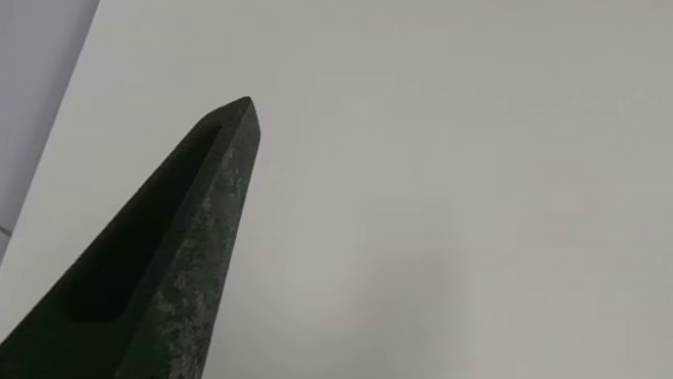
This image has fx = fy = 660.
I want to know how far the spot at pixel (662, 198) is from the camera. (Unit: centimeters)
28.6 centimeters

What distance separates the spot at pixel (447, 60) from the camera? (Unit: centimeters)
35.3 centimeters

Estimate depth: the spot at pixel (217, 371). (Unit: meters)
0.305 meters

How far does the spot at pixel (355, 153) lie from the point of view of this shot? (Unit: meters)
0.339 meters

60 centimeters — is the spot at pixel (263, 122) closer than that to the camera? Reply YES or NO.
YES

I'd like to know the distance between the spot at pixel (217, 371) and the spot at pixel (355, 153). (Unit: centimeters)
11.9 centimeters

